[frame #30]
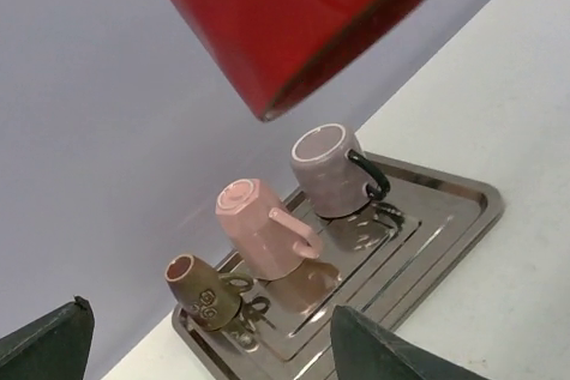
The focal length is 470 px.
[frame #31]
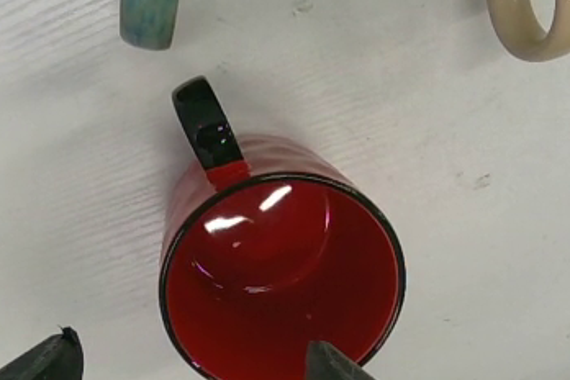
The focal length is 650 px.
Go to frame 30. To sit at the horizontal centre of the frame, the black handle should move left.
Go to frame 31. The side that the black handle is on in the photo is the left.
